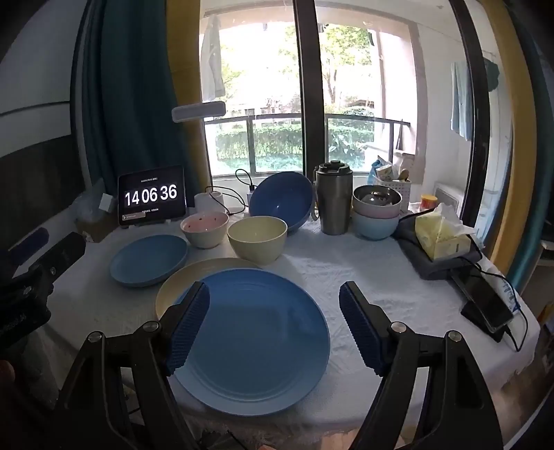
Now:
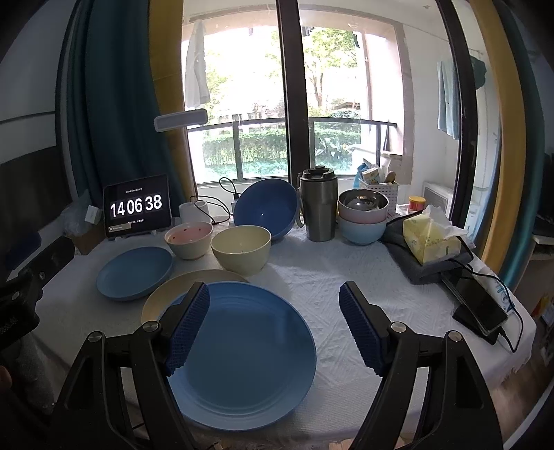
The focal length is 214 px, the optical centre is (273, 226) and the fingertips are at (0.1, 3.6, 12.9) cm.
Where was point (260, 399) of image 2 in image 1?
[272, 385]
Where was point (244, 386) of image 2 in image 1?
[257, 372]
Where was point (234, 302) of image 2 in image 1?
[250, 288]
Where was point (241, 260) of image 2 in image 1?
[257, 249]
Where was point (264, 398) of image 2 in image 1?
[276, 384]
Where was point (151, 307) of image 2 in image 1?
[165, 294]
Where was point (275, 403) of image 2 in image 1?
[286, 391]
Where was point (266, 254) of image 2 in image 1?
[281, 245]
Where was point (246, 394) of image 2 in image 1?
[258, 380]
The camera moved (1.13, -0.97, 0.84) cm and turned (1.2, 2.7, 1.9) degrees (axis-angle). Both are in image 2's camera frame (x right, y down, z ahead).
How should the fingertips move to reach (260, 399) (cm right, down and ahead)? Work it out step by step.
In image 1: (272, 385)
Lens distortion: too large to triangulate
Depth by eye ≈ 17.3 cm
Right of the camera ≈ -1.5 cm
Down from the camera ≈ 18.7 cm
Offset = (right, down, depth) - fingertips = (-1.5, 18.7, 17.3) - (0.1, 3.6, 12.9) = (-1.6, 15.1, 4.4) cm
Between the fingers? no
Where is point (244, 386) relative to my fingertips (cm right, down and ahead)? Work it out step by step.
In image 1: (257, 372)
Lens distortion: too large to triangulate
Depth by eye ≈ 19.0 cm
Right of the camera ≈ -3.3 cm
Down from the camera ≈ 18.1 cm
Offset = (right, down, depth) - fingertips = (-3.3, 18.1, 19.0) - (0.1, 3.6, 12.9) = (-3.4, 14.5, 6.1) cm
Between the fingers? no
